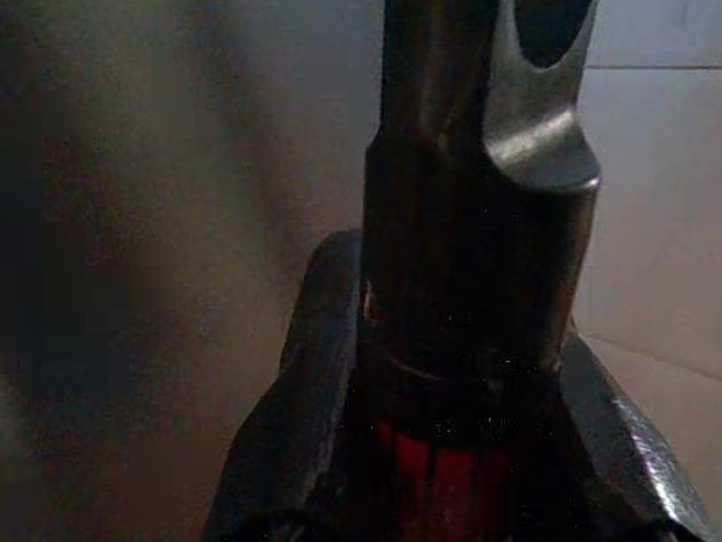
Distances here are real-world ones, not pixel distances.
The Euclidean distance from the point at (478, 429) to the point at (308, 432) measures 1.8 cm.
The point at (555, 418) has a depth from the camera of 6.1 cm.
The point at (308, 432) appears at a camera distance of 5.8 cm.
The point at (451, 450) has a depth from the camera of 6.0 cm.
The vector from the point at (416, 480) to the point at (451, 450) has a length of 0.6 cm.
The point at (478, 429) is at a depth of 5.9 cm.
